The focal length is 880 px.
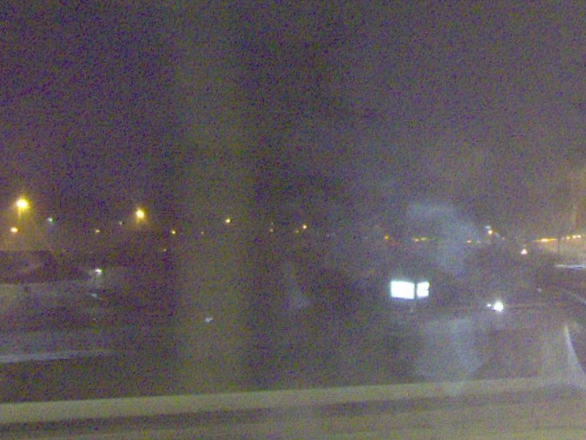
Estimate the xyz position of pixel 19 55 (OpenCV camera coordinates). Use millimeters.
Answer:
(-2672, -1543, 9135)

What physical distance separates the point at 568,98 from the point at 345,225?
4925 millimetres

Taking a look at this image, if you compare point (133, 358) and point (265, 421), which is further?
point (133, 358)

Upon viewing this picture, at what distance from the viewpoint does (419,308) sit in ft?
46.5

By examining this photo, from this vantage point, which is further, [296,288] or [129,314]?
[296,288]

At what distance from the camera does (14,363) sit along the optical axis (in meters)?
9.73

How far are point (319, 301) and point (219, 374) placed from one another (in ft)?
16.2

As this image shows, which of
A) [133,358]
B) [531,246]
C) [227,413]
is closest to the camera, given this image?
[227,413]

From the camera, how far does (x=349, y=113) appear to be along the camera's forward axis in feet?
54.2

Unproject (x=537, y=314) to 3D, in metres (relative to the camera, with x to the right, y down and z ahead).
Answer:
(3.69, 1.36, 12.94)

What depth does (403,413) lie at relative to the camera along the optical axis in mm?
6180

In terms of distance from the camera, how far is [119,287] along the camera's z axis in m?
10.5

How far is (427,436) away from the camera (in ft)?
24.8

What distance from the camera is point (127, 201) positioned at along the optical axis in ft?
34.3

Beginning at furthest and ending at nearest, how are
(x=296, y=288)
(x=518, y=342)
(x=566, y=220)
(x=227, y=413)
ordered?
(x=566, y=220) > (x=518, y=342) > (x=296, y=288) > (x=227, y=413)

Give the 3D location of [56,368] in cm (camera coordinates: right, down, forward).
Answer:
(-242, 149, 932)

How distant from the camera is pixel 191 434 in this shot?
5.52 metres

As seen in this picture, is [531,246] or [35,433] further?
[531,246]

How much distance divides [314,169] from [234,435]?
1225cm

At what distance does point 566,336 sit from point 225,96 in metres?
8.02

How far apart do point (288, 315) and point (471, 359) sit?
9.24 ft

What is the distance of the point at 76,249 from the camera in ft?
33.8

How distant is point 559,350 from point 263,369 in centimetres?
504
